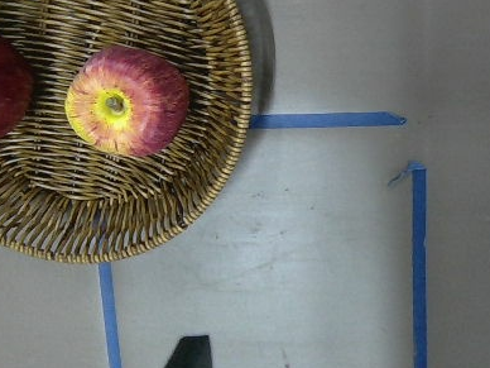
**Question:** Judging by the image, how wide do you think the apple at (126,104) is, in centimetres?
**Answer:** 6.5 centimetres.

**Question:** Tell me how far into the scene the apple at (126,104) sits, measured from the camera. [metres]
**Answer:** 0.347 metres.

